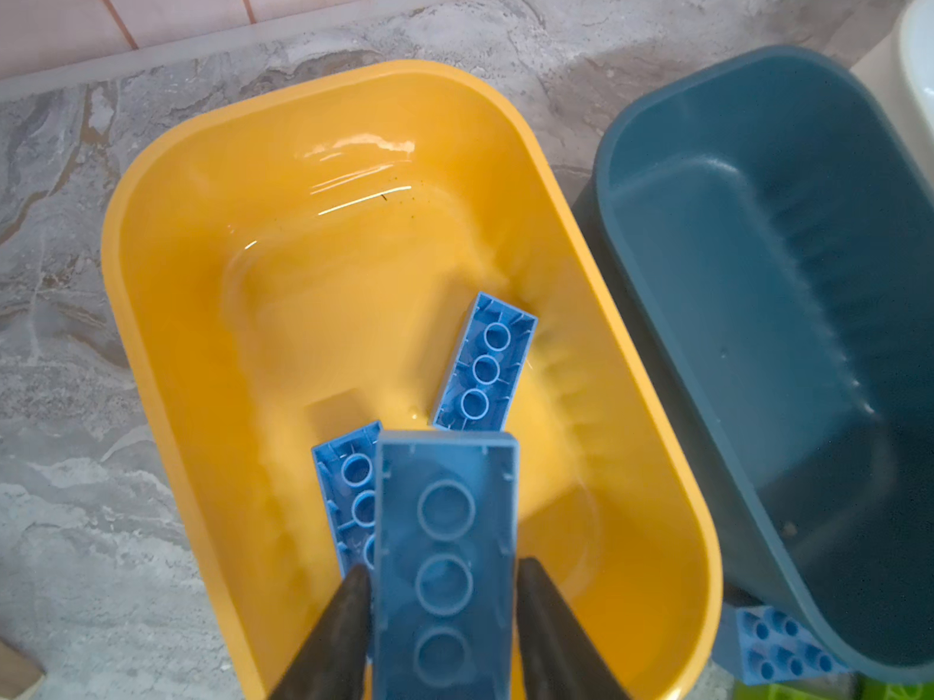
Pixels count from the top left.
So, the blue brick located at column 472, row 408 or the yellow tub located at column 314, row 223, which would you say is closer to the gripper's fingertips? Format: JSON
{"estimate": "blue brick"}
left or right: which way does the dark teal plastic tub located at column 822, row 341 go to reach the yellow tub located at column 314, row 223? Format: JSON
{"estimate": "left"}
To get the dark teal plastic tub located at column 822, row 341 to the yellow tub located at column 314, row 223, which way does it have to go in the frame: down or up? Format: JSON
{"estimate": "up"}
